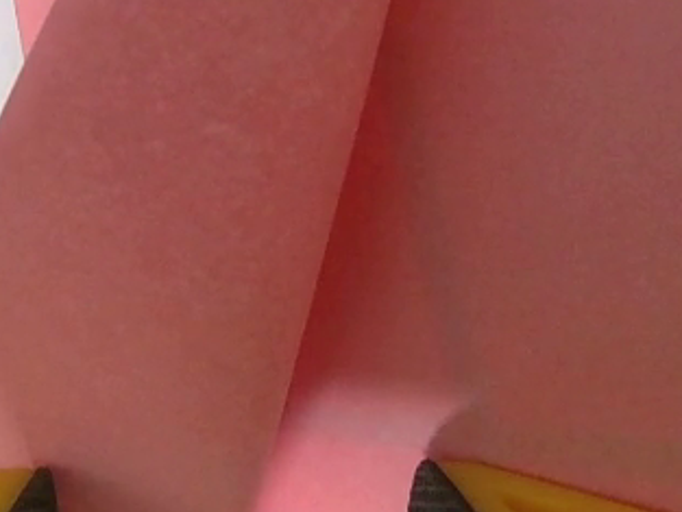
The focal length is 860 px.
How far does pixel x=497, y=482 lie from the point of view of this shot?
=> about 8.7 cm
Camera-to-pixel x=94, y=81 range?
=> about 7.8 cm
Where along the depth axis is pixel x=659, y=401, counting from the camera?
=> about 7.9 cm
